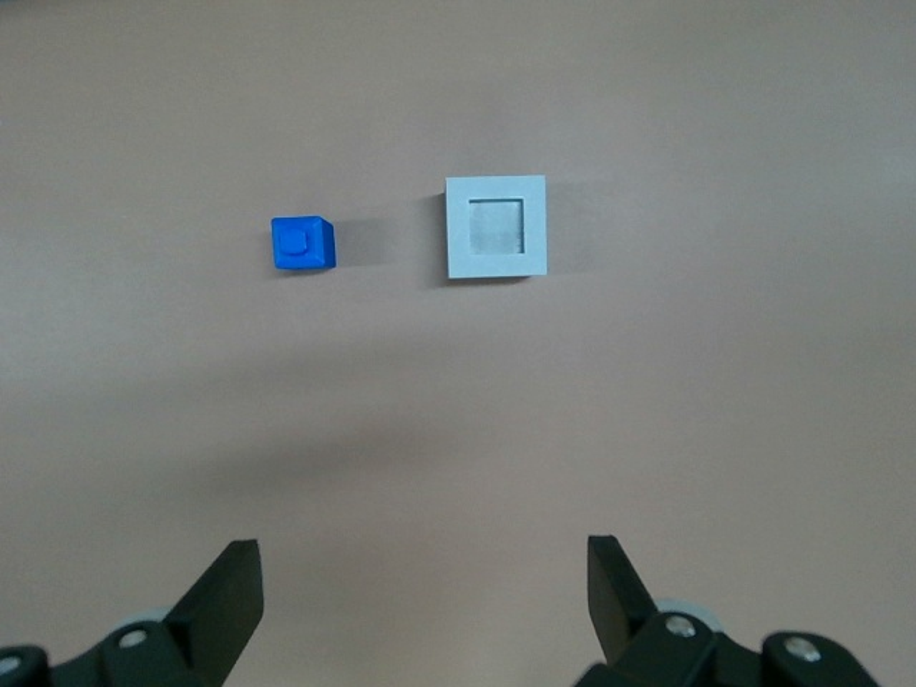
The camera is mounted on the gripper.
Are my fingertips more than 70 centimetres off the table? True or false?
False.
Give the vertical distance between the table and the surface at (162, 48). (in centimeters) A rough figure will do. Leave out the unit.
0
